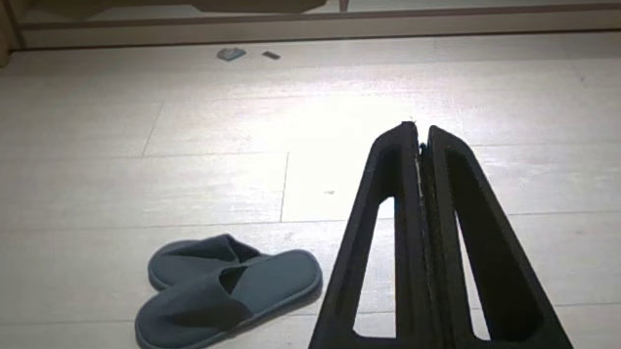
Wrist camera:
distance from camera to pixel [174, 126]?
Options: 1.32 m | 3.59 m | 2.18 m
1.32 m
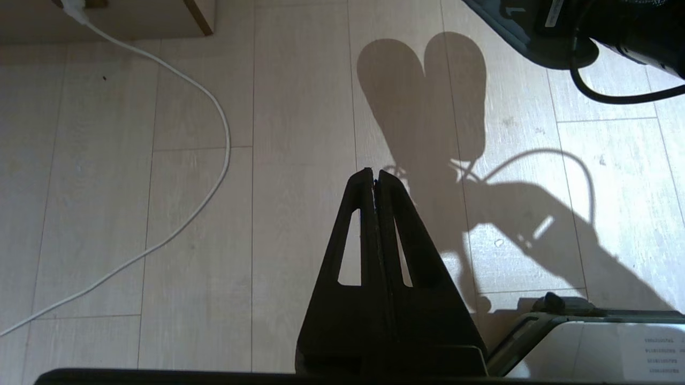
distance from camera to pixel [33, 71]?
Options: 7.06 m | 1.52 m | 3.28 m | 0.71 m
0.71 m
